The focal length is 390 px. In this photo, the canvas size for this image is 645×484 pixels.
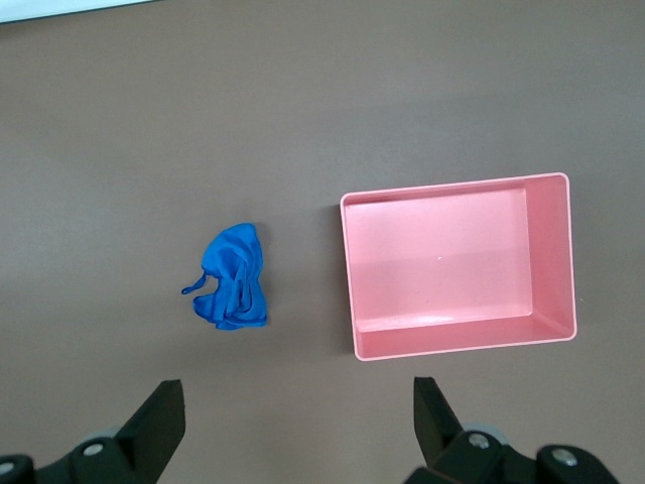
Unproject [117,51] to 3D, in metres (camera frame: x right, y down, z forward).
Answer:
(-0.335, -0.310, 0.624)

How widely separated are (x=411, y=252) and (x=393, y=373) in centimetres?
20.9

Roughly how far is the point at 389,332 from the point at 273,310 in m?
0.197

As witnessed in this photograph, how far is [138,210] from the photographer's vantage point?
0.645 meters

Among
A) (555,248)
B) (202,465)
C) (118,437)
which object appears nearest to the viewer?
(118,437)

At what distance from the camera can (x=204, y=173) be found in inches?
25.20

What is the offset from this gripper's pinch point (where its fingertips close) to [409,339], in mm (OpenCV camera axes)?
(145, 92, 453)

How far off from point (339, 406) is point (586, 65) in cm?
69.4

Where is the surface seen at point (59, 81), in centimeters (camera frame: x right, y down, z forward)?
(-43.1, -26.4, 62.8)

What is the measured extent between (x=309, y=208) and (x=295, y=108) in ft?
0.533

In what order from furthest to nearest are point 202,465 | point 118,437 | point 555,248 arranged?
point 202,465 → point 555,248 → point 118,437

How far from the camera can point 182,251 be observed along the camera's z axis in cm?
65.1

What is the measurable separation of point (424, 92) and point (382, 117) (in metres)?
0.079

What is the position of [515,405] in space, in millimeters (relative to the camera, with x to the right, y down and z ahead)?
(329, 280, 666)

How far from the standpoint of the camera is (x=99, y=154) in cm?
63.7

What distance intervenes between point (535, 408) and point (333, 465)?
364 mm

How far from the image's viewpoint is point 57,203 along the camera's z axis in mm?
644

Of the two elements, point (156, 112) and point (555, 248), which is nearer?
point (555, 248)

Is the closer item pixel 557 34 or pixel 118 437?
pixel 118 437

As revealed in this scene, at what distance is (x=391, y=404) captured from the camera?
2.190ft

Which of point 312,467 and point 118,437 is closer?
point 118,437

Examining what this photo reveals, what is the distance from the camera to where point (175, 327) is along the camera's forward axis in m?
0.661

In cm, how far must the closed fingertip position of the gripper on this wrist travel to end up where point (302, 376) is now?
53.0

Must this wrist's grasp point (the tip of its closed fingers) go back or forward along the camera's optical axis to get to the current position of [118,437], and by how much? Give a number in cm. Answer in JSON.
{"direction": "back", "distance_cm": 4.7}

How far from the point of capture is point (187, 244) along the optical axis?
0.650 meters

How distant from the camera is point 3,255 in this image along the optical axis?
2.136ft

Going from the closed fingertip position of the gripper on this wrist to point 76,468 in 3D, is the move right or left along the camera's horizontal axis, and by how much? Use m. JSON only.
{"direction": "left", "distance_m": 0.052}
